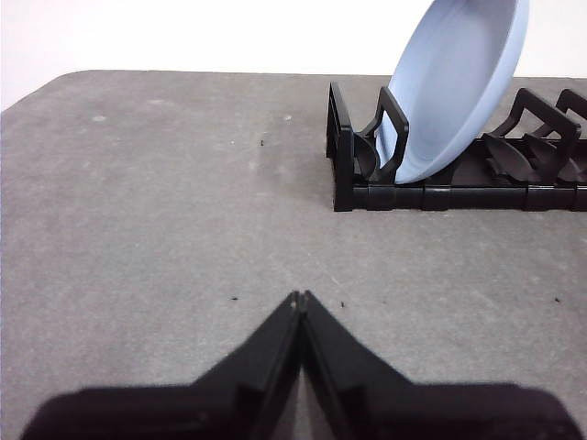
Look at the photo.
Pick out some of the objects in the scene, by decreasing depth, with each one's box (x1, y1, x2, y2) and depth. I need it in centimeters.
- light blue plate: [377, 0, 529, 183], 37.2 cm
- black dish rack: [327, 82, 587, 212], 37.2 cm

